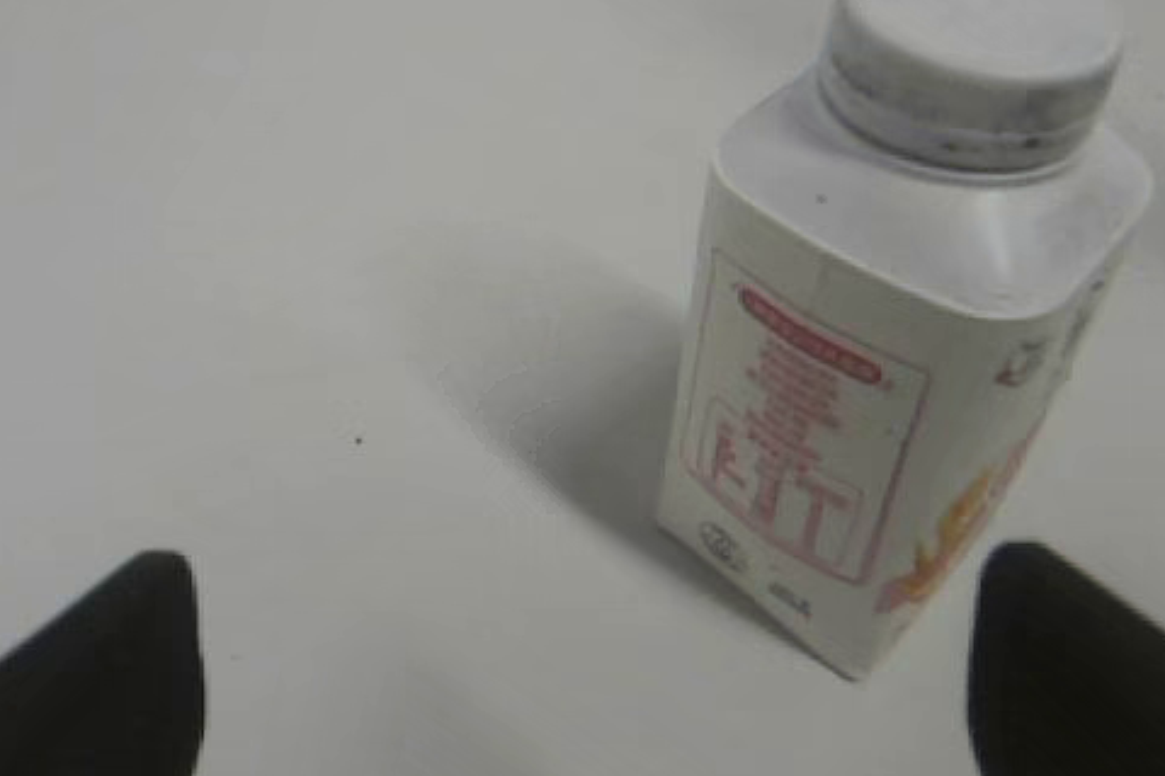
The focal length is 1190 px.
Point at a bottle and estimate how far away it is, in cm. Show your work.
Pixel: (877, 423)
Endpoints: (705, 194), (1065, 380)
Apparent size = sqrt((1065 - 705)**2 + (380 - 194)**2) = 405 px
Physical size ~ 6.3 cm
Depth = focal length * physical size / apparent size = 1190 * 6.3 / 405 = 18.5 cm
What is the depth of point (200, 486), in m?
0.24
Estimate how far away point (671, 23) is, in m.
0.37
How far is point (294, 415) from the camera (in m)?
0.26
